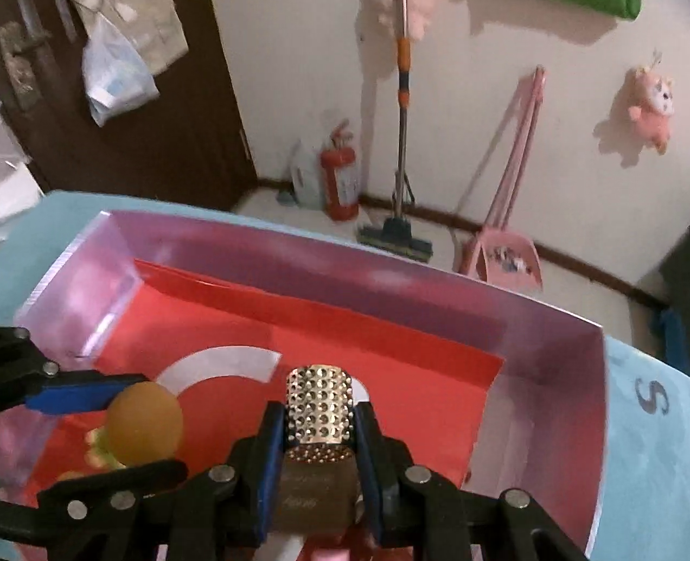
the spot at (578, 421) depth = 11.0 cm
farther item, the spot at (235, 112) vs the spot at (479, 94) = the spot at (235, 112)
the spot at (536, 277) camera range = 106.8 cm
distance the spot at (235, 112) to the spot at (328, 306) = 130.9 cm
